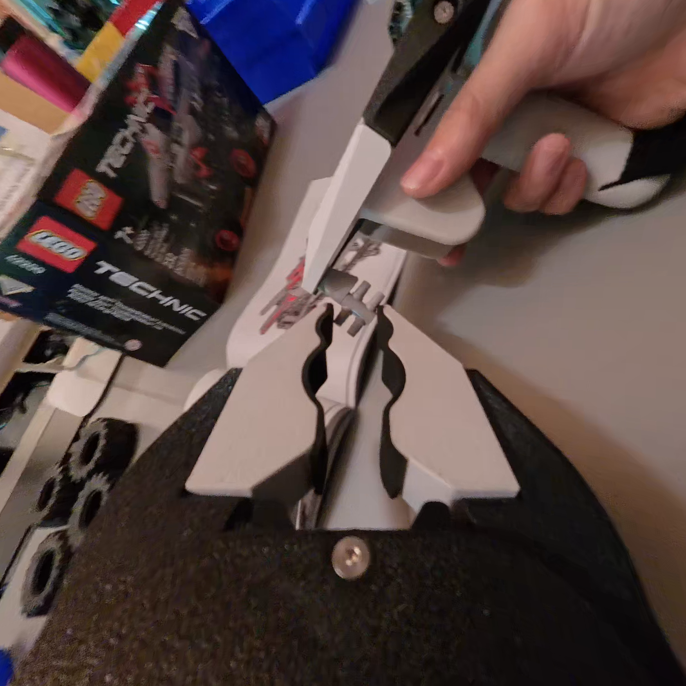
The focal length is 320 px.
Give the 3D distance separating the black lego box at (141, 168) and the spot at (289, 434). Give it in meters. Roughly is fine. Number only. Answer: 0.28
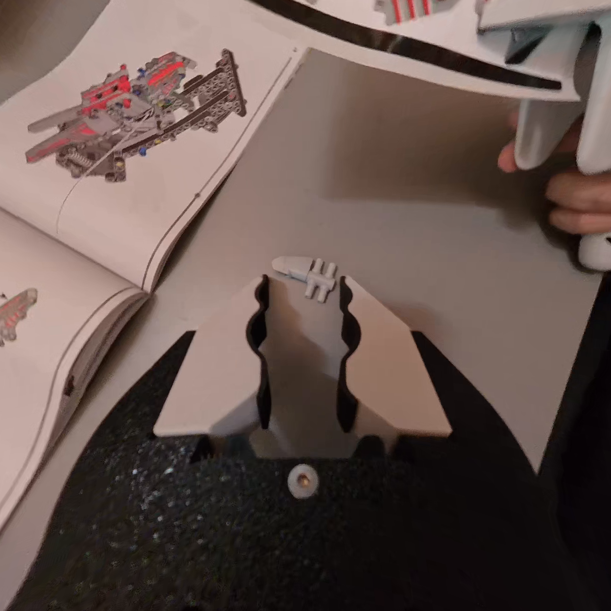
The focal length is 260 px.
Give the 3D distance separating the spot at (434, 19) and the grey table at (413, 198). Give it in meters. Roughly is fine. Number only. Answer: 0.10
